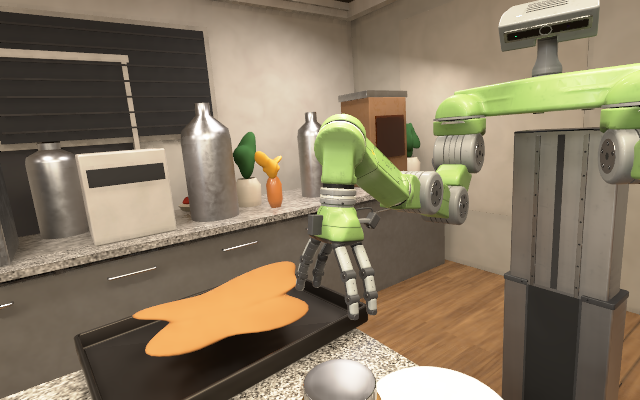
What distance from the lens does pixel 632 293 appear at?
265.3 centimetres

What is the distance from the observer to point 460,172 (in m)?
0.94

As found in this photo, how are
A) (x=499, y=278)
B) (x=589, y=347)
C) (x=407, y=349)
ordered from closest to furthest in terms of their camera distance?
(x=589, y=347) < (x=407, y=349) < (x=499, y=278)

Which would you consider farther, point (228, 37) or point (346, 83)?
point (346, 83)

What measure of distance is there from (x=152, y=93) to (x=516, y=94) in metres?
3.20

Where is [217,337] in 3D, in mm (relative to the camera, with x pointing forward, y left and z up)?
(779, 221, -297)

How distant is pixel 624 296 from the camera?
3.060 ft

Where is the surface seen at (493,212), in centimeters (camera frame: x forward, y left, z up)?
(341.8, -164.5, -11.8)

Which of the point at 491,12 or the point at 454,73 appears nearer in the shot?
the point at 491,12

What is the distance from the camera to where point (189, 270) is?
2.28 m

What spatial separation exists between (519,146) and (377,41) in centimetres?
366.4

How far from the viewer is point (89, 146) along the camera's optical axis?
10.137 feet

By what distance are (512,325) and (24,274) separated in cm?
214.3

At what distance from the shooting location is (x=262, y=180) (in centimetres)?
409.6

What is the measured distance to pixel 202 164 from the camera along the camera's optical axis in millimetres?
2401

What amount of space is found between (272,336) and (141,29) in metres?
3.22

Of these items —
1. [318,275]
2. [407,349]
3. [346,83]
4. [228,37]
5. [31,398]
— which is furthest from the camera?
[346,83]

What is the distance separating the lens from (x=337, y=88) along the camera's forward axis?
14.956ft

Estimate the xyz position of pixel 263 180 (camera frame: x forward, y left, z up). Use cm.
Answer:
(410.3, 64.3, 22.2)

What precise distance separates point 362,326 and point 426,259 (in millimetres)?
1251

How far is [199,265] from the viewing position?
2315 millimetres

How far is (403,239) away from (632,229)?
168.6 centimetres

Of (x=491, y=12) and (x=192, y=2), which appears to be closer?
(x=491, y=12)
